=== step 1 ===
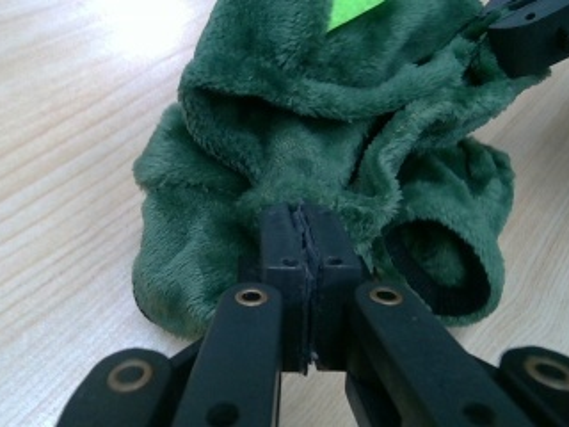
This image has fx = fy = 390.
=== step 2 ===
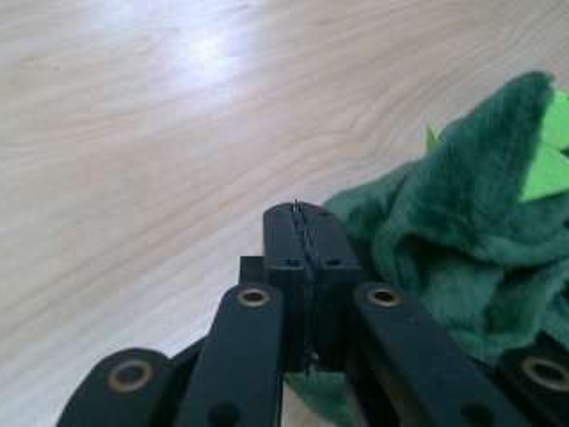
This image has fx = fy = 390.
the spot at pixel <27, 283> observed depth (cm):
17.8
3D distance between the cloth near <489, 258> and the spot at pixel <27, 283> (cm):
20.5
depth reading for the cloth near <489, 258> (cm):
15.1
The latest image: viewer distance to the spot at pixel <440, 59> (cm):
33.3
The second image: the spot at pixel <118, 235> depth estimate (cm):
20.0
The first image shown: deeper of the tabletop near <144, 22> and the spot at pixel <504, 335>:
tabletop near <144, 22>
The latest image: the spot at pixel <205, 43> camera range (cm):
29.9
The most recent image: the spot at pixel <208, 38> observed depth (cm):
30.4
